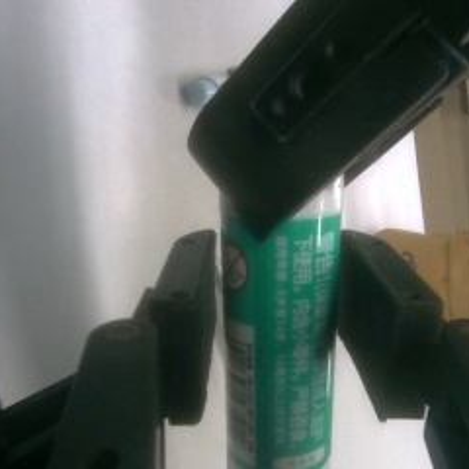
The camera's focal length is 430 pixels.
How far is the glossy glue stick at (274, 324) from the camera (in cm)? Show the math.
Real size ≈ 2.1 cm
Endpoints: (225, 324), (335, 324)
Size in pixels = 335 - 225 = 110 px
Depth = focal length · real size / size in pixels = 430 · 2.1 / 110 = 8.2 cm
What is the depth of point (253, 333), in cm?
8.1
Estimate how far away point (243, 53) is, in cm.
21.2
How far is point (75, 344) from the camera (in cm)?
12.2
